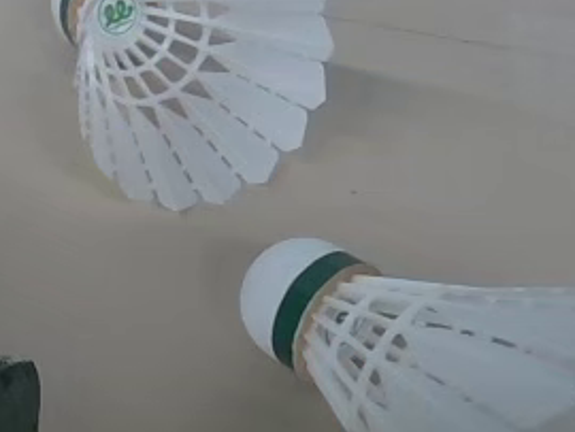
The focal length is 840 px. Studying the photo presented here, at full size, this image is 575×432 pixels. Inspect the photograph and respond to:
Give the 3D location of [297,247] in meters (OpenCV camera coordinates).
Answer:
(0.002, 0.007, 0.165)

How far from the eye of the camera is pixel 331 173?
213mm

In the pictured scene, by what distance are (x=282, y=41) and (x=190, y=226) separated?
0.050 meters

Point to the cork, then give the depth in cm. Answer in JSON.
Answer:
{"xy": [280, 296], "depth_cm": 15.4}

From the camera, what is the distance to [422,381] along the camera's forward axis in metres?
0.130

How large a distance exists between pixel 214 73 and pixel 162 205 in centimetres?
3.3

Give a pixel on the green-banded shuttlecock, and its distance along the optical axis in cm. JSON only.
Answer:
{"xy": [467, 411], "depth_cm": 12.4}

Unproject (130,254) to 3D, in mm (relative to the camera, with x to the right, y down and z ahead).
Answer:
(-35, 9, 183)

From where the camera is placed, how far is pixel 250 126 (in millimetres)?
203

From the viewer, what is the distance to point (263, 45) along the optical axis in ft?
0.669

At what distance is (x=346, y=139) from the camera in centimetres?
22.2

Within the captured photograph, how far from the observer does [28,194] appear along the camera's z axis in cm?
19.3

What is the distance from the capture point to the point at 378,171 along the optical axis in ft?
0.703

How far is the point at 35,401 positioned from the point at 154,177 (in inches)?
4.06

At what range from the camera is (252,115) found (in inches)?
8.00
